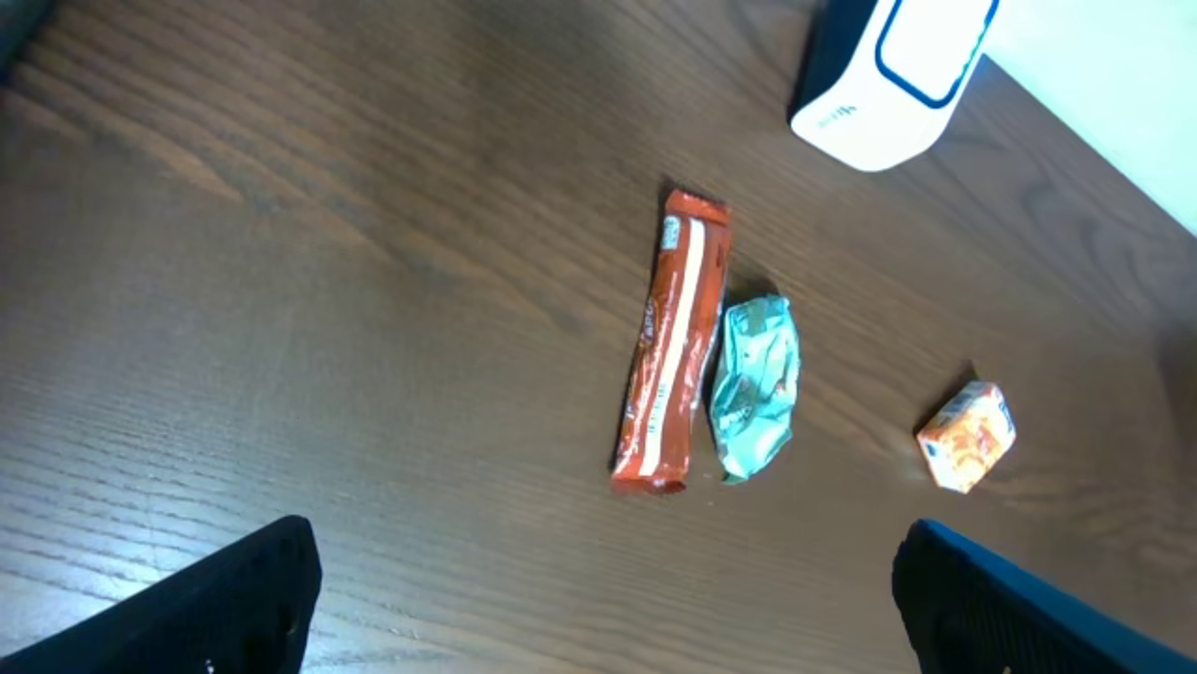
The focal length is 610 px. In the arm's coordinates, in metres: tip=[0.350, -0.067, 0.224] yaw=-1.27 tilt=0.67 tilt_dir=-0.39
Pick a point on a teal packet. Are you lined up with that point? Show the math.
Teal packet: at (754, 395)
Spot straight below the gripper: (392, 422)
Gap right in the picture ≈ 0.200 m
Gap up in the picture ≈ 0.011 m
Picture right, in the arm's axes = (cos(yaw), sin(yaw)) = (cos(-1.27), sin(-1.27)) = (0.296, -0.955)
Picture up, in the arm's axes = (-sin(yaw), cos(yaw)) = (0.955, 0.296)
Move = gap right × picture right + gap up × picture up = 0.200 × (0.296, -0.955) + 0.011 × (0.955, 0.296) = (0.070, -0.188) m
New position = tip + move = (0.350, -0.067) + (0.070, -0.188) = (0.420, -0.255) m
Length of the move = √(0.070² + (-0.188)²) = 0.201 m
Lined up (within 0.02 m)? 0.201 ≥ 0.02, so no
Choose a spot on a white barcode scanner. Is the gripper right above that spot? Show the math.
White barcode scanner: at (894, 47)
Spot straight below the gripper: (392, 422)
Gap right in the picture ≈ 0.265 m
Gap up in the picture ≈ 0.216 m
Picture right, in the arm's axes = (cos(yaw), sin(yaw)) = (cos(-1.27), sin(-1.27)) = (0.296, -0.955)
Picture up, in the arm's axes = (-sin(yaw), cos(yaw)) = (0.955, 0.296)
Move = gap right × picture right + gap up × picture up = 0.265 × (0.296, -0.955) + 0.216 × (0.955, 0.296) = (0.285, -0.189) m
New position = tip + move = (0.350, -0.067) + (0.285, -0.189) = (0.635, -0.256) m
Length of the move = √(0.285² + (-0.189)²) = 0.342 m
Lined up (within 0.02 m)? 0.342 ≥ 0.02, so no
